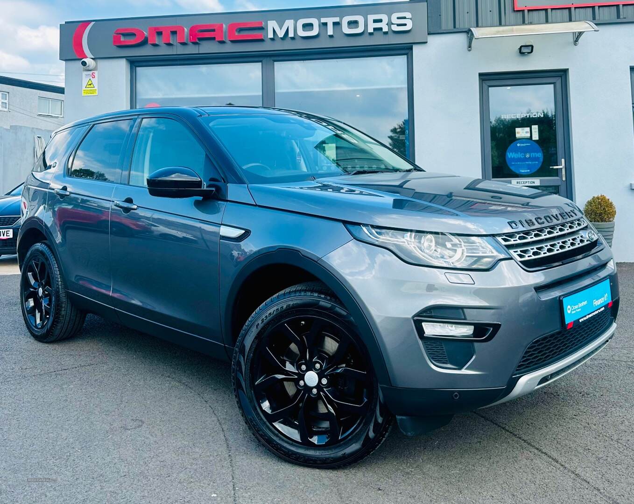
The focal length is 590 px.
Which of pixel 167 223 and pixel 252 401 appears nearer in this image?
pixel 252 401

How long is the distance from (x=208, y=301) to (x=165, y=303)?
0.38 m

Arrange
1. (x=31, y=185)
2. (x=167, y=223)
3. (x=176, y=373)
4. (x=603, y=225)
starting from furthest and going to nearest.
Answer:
(x=603, y=225) > (x=31, y=185) > (x=176, y=373) > (x=167, y=223)

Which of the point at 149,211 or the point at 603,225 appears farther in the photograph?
the point at 603,225

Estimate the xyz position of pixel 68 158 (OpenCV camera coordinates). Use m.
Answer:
(-1.82, -0.69, 4.35)

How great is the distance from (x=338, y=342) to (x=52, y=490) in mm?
1252

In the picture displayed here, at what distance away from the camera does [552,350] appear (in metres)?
2.33

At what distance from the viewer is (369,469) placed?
2461 millimetres

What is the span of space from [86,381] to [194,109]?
5.76 feet

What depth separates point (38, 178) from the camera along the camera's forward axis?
462 centimetres

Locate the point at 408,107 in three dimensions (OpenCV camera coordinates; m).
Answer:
(1.43, -2.27, 9.27)

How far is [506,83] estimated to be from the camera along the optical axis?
8.89m

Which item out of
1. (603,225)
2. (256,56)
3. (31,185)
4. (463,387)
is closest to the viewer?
(463,387)

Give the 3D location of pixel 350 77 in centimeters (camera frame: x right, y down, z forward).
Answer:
(54, -279, 946)

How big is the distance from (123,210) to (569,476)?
2.65m

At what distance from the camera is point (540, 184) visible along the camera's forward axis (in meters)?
8.77

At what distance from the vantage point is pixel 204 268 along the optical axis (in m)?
2.90

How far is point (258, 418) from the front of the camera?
2.59 metres

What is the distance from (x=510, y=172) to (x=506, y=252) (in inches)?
279

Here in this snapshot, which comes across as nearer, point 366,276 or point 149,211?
point 366,276

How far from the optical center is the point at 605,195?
8.53 m

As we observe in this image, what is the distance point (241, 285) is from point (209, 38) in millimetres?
7733

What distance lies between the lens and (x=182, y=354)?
4.14 meters
